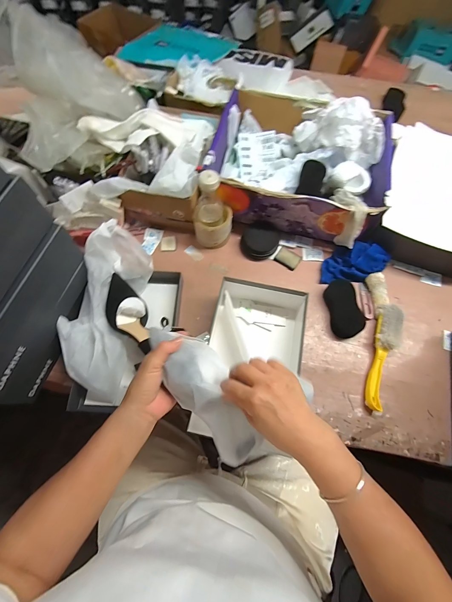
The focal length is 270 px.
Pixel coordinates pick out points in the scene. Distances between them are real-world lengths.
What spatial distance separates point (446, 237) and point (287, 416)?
0.640 metres

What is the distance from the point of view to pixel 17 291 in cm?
42.8

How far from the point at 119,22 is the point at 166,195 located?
6.087 feet

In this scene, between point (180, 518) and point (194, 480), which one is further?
point (194, 480)

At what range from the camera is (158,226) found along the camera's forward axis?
0.702 m

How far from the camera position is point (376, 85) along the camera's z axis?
88.9cm

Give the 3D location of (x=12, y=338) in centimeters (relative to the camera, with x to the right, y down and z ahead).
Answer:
(-34.8, 6.1, 43.8)

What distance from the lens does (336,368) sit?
22.31 inches

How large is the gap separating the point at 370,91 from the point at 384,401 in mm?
984

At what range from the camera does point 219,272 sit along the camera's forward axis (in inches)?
25.94

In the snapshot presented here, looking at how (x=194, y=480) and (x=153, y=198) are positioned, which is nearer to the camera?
(x=194, y=480)

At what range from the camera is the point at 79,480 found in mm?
316

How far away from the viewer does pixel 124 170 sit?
0.646 metres

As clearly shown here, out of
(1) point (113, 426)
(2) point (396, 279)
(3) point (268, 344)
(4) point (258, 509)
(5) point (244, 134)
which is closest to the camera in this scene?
(1) point (113, 426)

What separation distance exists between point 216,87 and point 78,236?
60.3 centimetres

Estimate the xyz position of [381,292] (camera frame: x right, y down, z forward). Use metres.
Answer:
(0.354, -0.020, 0.612)

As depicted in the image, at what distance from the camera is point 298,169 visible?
2.213ft

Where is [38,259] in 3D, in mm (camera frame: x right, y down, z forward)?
(-315, -69, 450)

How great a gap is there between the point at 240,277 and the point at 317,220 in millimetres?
223

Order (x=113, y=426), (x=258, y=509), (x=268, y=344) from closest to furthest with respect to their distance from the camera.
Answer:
(x=113, y=426)
(x=258, y=509)
(x=268, y=344)

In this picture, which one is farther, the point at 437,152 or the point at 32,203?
the point at 437,152

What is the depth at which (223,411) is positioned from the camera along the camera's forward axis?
1.191 feet

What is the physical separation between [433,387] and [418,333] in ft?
0.378
